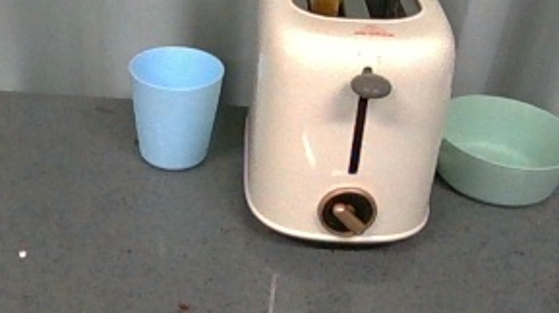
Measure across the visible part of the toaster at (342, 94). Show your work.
Actual size ≈ 12.8 cm
Edge pixels: (254, 85), (448, 105)
Size in pixels = √((448 - 254)² + (105 - 85)²) = 195 px
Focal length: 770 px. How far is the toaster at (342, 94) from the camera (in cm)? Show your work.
Depth = focal length × actual size / size in pixels = 770 × 12.8 / 195 = 50.5 cm
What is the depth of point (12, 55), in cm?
74.4
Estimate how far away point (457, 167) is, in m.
0.617
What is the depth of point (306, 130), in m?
0.505
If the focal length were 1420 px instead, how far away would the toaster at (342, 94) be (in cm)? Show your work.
Depth = focal length × actual size / size in pixels = 1420 × 12.8 / 195 = 93.2 cm
